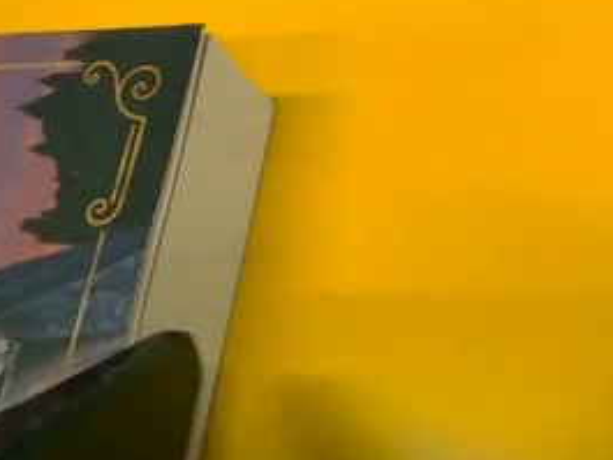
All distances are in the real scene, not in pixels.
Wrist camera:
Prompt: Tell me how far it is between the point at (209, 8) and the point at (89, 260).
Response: Best guess: 7.5cm.

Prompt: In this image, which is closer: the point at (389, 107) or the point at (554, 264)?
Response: Pretty sure it's the point at (554, 264).

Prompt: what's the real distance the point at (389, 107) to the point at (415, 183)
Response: Roughly 1.8cm in a straight line.

